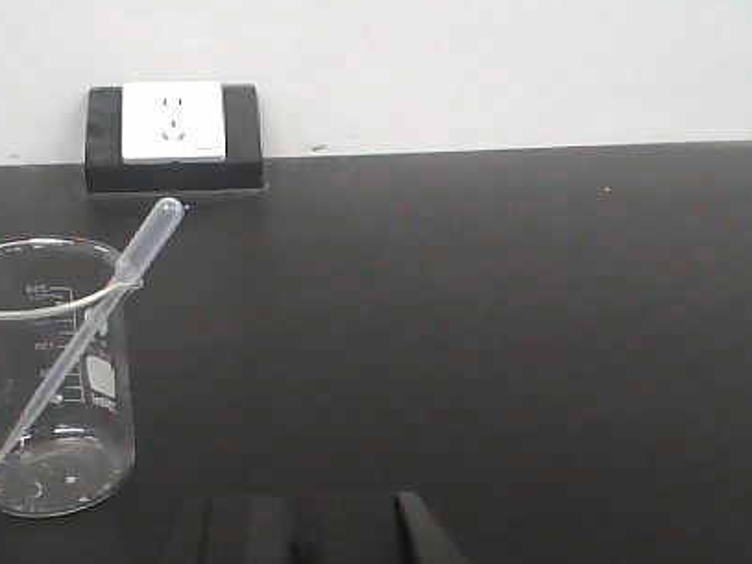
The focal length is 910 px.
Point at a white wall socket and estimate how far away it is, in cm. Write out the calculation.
Pixel: (172, 119)
Opposite edges: (122, 122), (224, 122)
Apparent span = 224 - 122 = 102 px
True span ≈ 8.6 cm
Depth = focal length × true span / apparent span = 910 × 8.6 / 102 = 76.7 cm
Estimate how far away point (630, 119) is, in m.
0.862
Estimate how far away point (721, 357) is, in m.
0.491
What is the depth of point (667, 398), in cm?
45.4
